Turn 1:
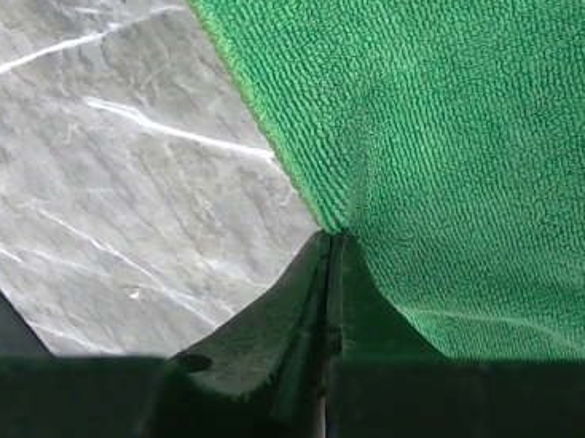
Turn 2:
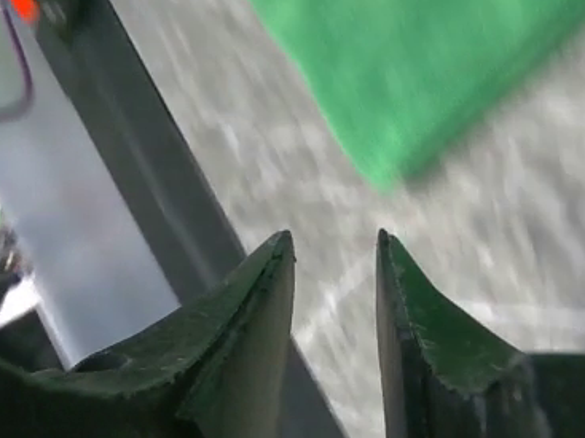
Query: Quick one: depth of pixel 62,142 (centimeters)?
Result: Approximately 56.0 cm.
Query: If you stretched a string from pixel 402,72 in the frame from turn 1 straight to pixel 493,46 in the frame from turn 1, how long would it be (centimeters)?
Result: roughly 2.0 cm
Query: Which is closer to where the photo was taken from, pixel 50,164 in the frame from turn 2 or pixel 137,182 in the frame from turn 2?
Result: pixel 137,182 in the frame from turn 2
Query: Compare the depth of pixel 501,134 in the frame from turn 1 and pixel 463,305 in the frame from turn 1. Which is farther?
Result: Farther: pixel 463,305 in the frame from turn 1
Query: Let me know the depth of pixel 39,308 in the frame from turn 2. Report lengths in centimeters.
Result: It's 88.6 cm away.
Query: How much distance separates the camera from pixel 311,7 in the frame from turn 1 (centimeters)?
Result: Depth: 13.0 cm.
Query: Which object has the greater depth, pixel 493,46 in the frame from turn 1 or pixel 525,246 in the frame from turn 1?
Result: Pixel 525,246 in the frame from turn 1 lies farther out.
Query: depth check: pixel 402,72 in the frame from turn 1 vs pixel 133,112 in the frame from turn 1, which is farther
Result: Pixel 133,112 in the frame from turn 1 is more distant.
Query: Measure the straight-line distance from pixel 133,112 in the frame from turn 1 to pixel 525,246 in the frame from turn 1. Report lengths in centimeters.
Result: I get 11.2 cm.
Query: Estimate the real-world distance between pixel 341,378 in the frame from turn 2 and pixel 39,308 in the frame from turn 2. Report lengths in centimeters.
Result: roughly 64.4 cm
